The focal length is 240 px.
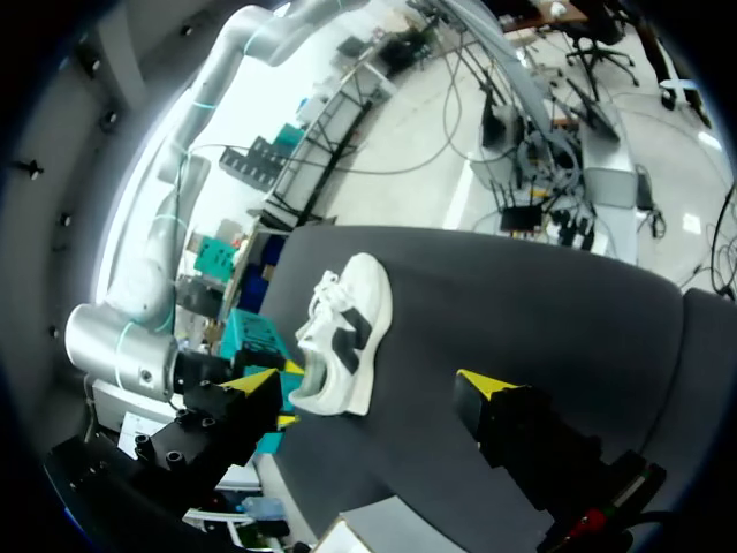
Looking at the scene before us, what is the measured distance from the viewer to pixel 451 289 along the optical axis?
0.330 m

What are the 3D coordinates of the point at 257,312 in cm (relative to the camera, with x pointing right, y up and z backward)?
(-136.7, -37.0, -273.6)

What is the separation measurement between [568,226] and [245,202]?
3250 mm

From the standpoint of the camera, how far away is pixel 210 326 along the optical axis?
93.49 inches

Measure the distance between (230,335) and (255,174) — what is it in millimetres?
2302

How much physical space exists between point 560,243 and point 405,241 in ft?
2.335

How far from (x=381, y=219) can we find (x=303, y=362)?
5.286 ft

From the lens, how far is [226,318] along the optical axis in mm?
2431

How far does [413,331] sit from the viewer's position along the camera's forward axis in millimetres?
357

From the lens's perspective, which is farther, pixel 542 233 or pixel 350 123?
pixel 350 123

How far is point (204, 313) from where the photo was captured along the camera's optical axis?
2341 mm

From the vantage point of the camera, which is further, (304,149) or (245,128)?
(304,149)

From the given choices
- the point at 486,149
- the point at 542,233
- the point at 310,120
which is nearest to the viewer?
the point at 542,233

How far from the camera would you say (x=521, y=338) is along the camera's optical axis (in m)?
0.233

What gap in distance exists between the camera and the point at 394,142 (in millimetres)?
2299

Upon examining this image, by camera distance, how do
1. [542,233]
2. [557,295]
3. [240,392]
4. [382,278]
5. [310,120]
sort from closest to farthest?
[240,392] → [557,295] → [382,278] → [542,233] → [310,120]

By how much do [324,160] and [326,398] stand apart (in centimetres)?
353.6

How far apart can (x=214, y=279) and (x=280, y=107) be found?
2.419 metres

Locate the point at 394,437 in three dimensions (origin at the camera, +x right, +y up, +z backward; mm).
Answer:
(37, -228, -306)

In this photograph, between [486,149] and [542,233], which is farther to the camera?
[486,149]

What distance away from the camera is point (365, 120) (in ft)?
10.569

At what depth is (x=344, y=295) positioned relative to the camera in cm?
37.0

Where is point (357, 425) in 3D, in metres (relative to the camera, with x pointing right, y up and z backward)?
(-0.021, -0.247, -0.368)
